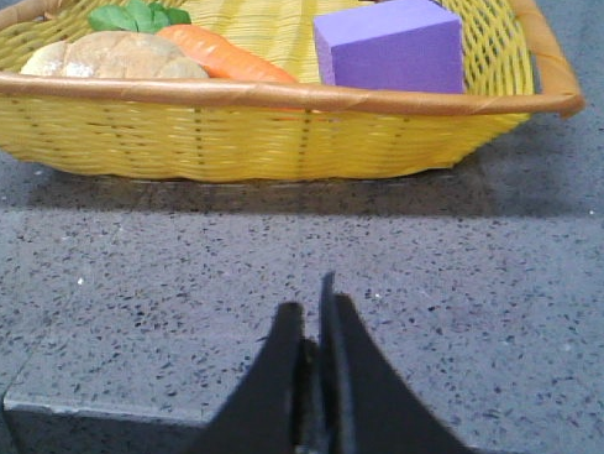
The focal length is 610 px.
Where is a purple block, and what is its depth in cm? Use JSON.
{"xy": [389, 45], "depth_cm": 27.5}
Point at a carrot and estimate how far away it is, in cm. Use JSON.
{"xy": [224, 51], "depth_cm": 35.7}
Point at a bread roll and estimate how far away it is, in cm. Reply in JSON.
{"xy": [113, 57], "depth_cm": 30.3}
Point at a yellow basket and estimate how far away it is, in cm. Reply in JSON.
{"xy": [236, 134], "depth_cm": 26.3}
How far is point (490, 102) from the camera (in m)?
0.24
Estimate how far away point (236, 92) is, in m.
0.24
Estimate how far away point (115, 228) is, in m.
0.27
